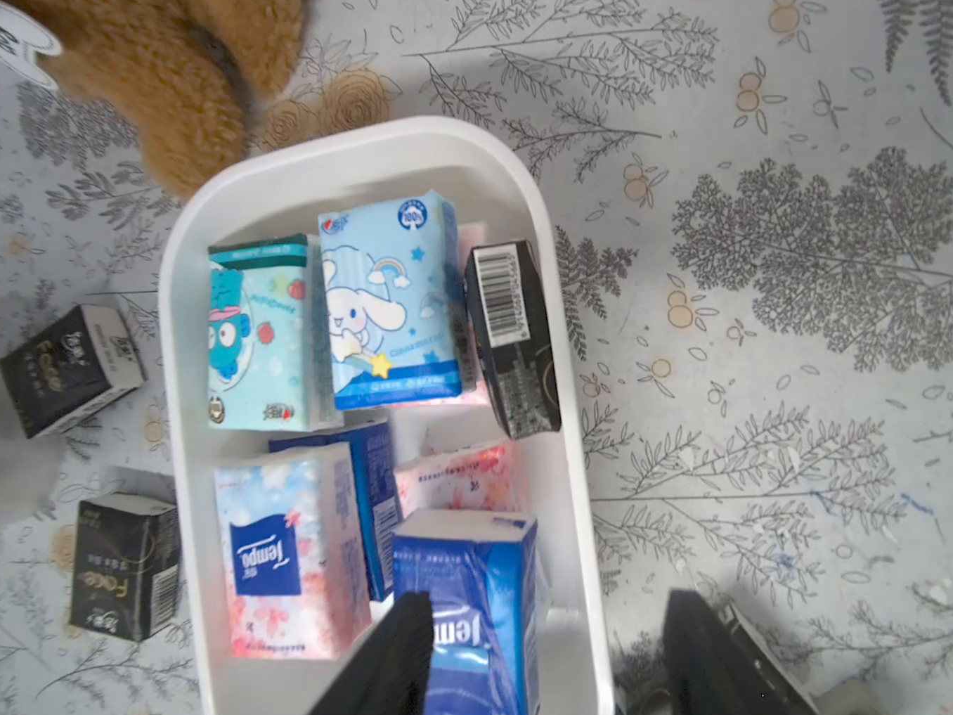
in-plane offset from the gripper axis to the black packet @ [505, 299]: Left: 0.016 metres, then up: 0.030 metres.
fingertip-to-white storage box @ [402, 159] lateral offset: Left: 0.059 metres.
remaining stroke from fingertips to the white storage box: 0.133 metres.
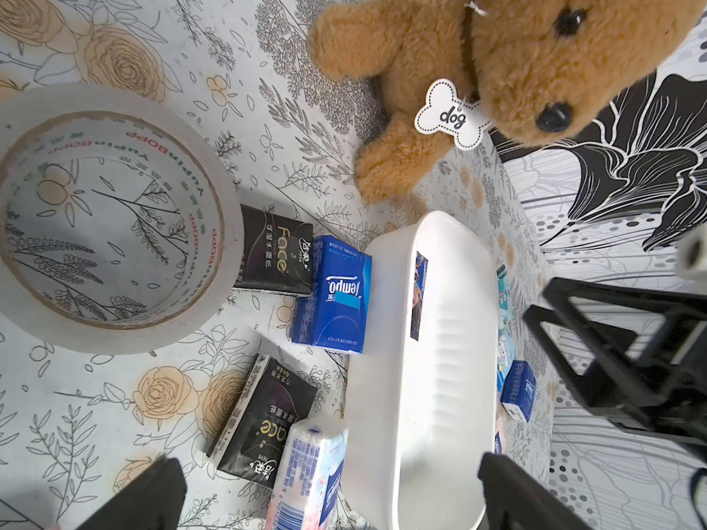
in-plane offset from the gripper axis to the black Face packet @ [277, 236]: Left: 0.030 metres, then up: 0.024 metres.
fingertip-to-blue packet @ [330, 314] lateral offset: Right: 0.004 metres.
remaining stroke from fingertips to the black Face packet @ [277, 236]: 0.130 metres.
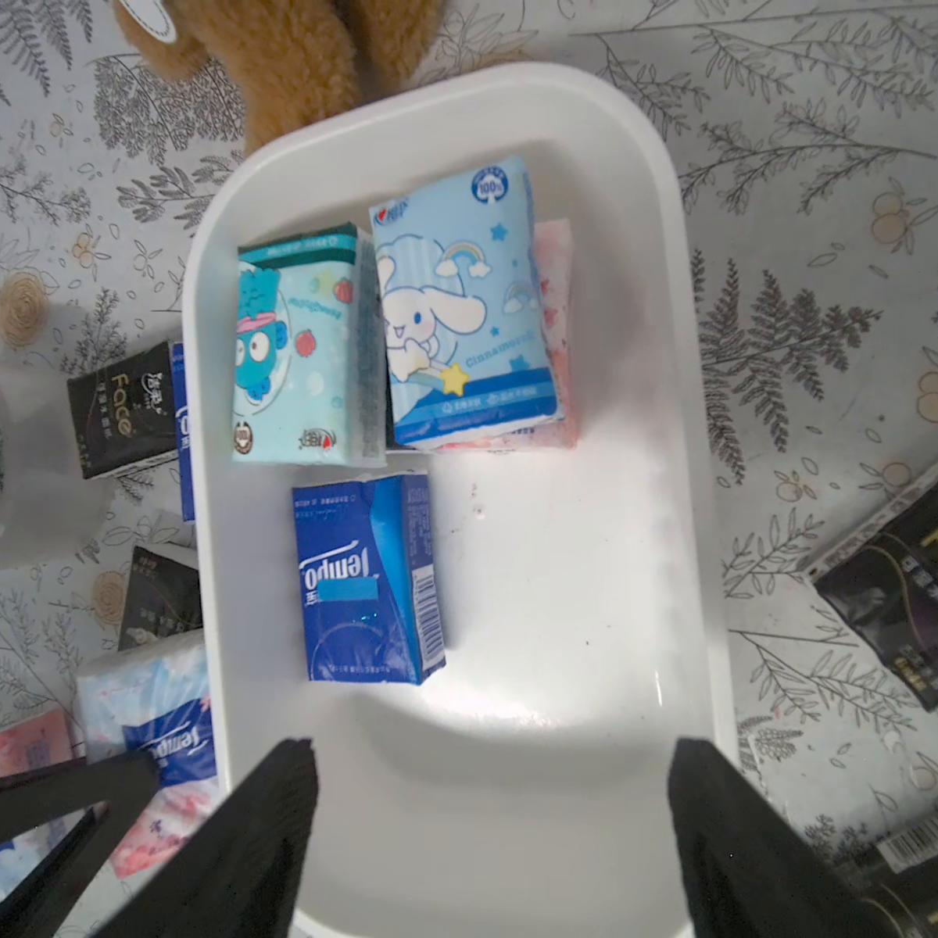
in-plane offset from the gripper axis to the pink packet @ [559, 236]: Right: 0.021 metres, then up: 0.074 metres.
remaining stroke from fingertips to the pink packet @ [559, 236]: 0.132 metres.
